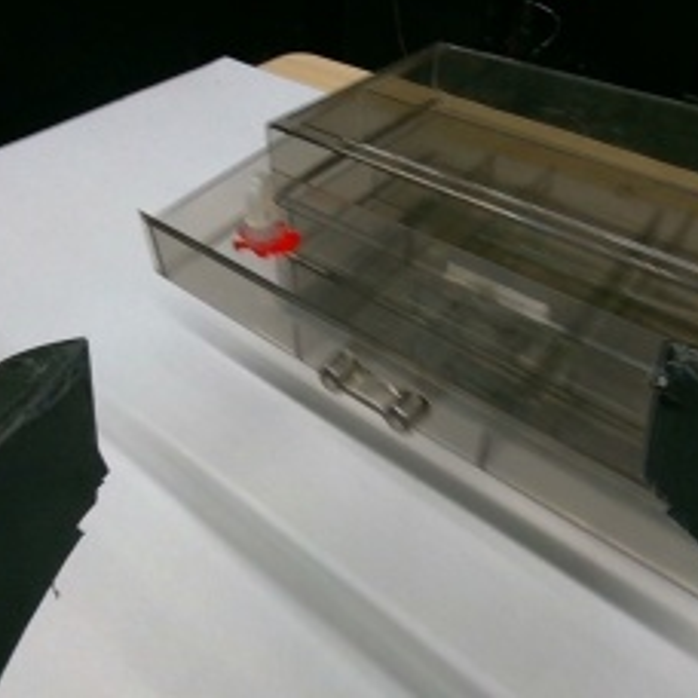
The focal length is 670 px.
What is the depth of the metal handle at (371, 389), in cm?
21.3
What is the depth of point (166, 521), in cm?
26.4
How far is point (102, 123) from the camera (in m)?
0.528
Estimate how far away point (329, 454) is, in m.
0.285
